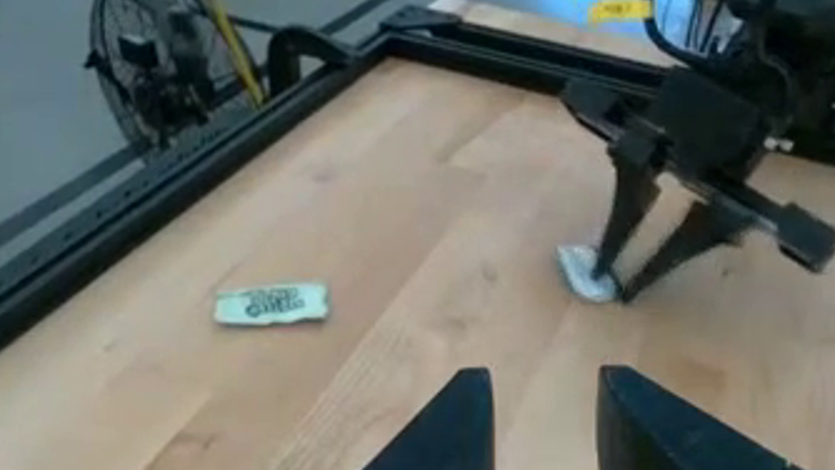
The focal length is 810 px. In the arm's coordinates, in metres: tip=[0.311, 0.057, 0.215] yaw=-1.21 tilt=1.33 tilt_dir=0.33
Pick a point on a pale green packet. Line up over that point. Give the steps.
Pale green packet: at (283, 303)
Where the gripper would land: below the image
Gap right in the image ≈ -0.090 m
Gap up in the image ≈ 0.280 m
Image right, in the arm's axes = (cos(yaw), sin(yaw)) = (cos(-1.21), sin(-1.21)) = (0.353, -0.936)
Image up, in the arm's axes = (-sin(yaw), cos(yaw)) = (0.936, 0.353)
Move = gap right · image right + gap up · image up = -0.090 · (0.353, -0.936) + 0.280 · (0.936, 0.353) = (0.230, 0.183) m
Goal = tip + move = (0.311, 0.057) + (0.230, 0.183) = (0.541, 0.240) m
Length of the move = √(0.230² + 0.183²) = 0.294 m
Lined up to begin with (within 0.02 m)? 0.294 ≥ 0.02, so no
